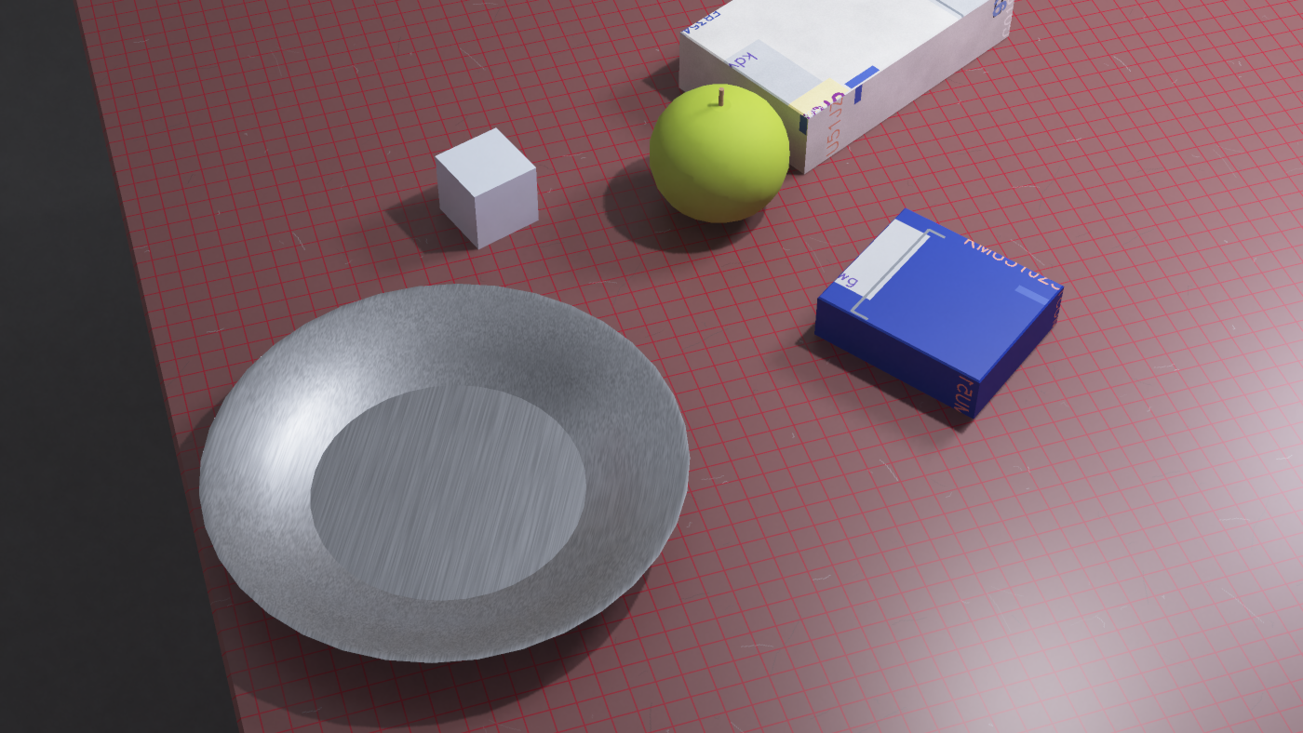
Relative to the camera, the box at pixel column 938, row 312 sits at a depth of 104.7 cm.
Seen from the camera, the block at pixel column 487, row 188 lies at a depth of 108.9 cm.
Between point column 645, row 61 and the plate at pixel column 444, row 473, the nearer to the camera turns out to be the plate at pixel column 444, row 473.
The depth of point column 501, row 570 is 97.3 cm.
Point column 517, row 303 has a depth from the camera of 105.6 cm.
